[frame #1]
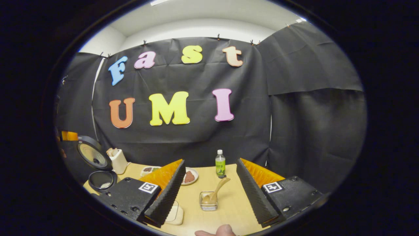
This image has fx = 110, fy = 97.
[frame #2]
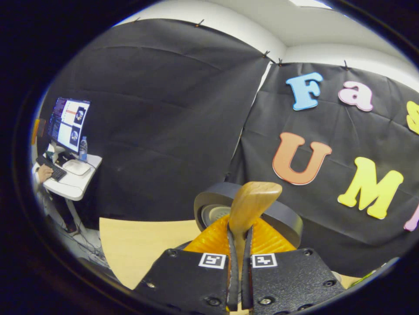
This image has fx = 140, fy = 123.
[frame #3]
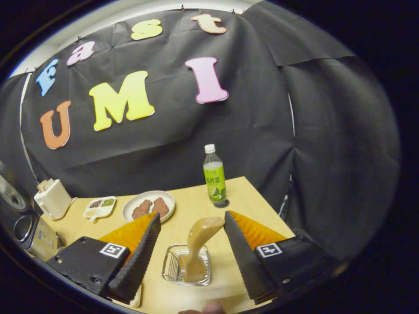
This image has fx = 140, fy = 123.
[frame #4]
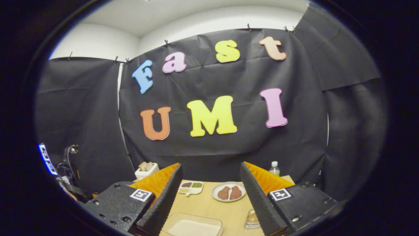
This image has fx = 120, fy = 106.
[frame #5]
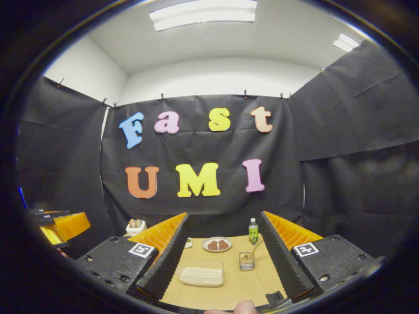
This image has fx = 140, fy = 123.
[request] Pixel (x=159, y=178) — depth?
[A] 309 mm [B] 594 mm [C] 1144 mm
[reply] C
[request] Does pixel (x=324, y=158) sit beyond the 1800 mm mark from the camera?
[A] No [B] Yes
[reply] A
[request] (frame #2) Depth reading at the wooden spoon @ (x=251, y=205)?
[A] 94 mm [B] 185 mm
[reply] A
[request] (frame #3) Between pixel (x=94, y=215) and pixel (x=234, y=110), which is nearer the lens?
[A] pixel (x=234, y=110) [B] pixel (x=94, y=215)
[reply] B
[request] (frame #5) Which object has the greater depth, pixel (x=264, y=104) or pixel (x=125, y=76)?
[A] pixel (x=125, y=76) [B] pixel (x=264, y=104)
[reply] A
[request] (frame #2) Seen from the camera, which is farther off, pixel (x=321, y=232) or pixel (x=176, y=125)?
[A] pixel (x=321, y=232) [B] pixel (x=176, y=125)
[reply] B
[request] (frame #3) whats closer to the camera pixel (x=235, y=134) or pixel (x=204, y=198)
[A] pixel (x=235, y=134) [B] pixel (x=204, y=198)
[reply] B
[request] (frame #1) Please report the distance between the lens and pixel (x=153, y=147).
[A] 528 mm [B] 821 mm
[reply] B
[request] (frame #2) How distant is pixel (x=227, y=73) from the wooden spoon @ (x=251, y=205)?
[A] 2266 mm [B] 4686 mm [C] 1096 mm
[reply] C
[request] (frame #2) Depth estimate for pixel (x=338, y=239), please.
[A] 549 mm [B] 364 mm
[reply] B
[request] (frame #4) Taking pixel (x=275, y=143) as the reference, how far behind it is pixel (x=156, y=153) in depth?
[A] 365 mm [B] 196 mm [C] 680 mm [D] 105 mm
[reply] B
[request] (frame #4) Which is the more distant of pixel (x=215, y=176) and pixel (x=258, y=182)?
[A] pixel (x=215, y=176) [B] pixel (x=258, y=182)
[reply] A
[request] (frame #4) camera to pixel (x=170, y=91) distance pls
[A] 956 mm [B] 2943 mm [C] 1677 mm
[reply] A
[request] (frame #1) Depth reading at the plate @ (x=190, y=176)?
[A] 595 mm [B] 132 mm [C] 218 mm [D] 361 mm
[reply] A
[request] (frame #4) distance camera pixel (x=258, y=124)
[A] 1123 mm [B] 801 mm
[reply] B
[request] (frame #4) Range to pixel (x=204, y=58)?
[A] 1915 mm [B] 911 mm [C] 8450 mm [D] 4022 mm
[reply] B
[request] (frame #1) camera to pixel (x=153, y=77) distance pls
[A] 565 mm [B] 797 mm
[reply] B
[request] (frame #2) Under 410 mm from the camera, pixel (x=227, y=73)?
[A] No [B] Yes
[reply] A
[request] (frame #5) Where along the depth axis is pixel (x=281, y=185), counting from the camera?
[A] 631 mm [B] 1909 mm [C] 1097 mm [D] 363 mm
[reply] C
